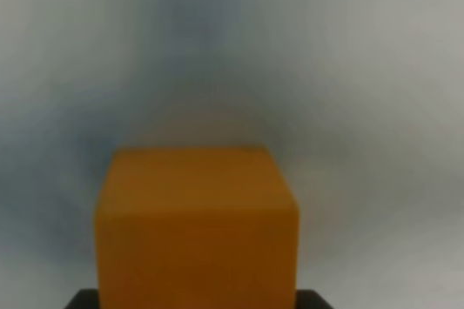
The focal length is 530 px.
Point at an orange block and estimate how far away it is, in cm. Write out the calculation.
Pixel: (194, 254)
Opposite edges: (97, 264), (296, 262)
Apparent size = √((296 - 97)² + (264 - 262)²) = 199 px
Real size ≈ 4.0 cm
Distance from the camera = focal length · real size / apparent size = 530 · 4.0 / 199 = 10.7 cm
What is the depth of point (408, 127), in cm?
14.1
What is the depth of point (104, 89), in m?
0.136
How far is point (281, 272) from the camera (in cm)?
10.7
